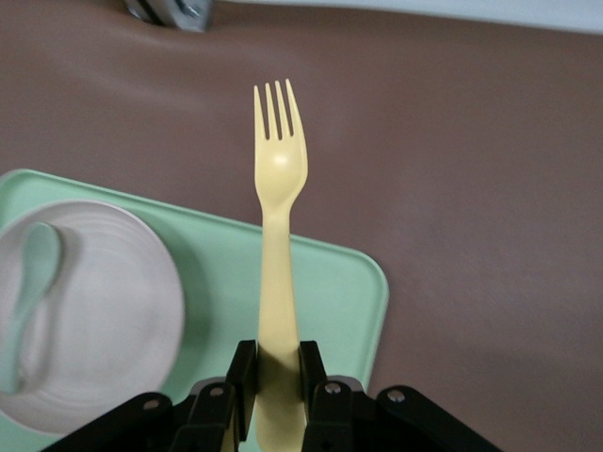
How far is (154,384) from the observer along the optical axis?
0.31m

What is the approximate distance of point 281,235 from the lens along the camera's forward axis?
0.525 feet

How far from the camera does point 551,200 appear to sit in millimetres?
305

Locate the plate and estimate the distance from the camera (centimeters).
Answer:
(105,301), 32.3 centimeters

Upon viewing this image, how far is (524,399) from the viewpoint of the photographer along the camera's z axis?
291 millimetres

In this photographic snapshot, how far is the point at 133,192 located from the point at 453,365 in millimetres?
320

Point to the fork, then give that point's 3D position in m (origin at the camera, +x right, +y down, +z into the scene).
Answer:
[278, 180], at (-0.012, -0.021, 0.166)

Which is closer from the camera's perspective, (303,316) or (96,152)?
(303,316)

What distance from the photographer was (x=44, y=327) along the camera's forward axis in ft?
1.06

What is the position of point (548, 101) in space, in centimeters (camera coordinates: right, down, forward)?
(21.3, -11.0, 31.5)

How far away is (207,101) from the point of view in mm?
342

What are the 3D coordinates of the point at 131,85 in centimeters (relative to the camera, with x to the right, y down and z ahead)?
(-16.7, -13.8, 35.1)

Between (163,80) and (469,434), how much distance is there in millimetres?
367

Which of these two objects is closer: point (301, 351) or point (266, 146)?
point (301, 351)

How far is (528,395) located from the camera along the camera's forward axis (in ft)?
0.95

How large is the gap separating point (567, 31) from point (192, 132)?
1.141ft

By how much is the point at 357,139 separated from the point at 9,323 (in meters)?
0.35

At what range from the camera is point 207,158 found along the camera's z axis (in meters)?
0.34

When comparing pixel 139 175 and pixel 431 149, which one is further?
pixel 139 175
